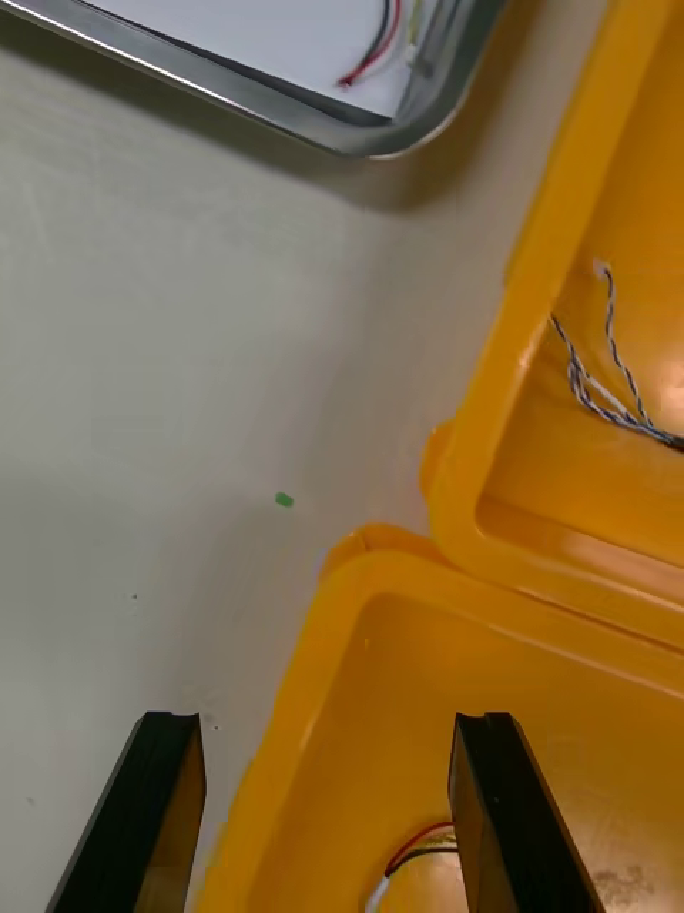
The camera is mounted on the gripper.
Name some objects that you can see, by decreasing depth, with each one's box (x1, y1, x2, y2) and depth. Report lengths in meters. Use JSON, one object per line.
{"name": "yellow plastic bin", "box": [197, 534, 684, 913], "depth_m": 0.261}
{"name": "small green piece", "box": [275, 492, 294, 508], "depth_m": 0.249}
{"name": "yellow plastic bin", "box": [422, 0, 684, 648], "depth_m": 0.244}
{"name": "white paper sheet", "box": [88, 0, 412, 116], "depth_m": 0.226}
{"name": "red and black wire", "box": [338, 0, 402, 87], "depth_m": 0.225}
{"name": "metal tray", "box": [0, 0, 506, 158], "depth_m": 0.211}

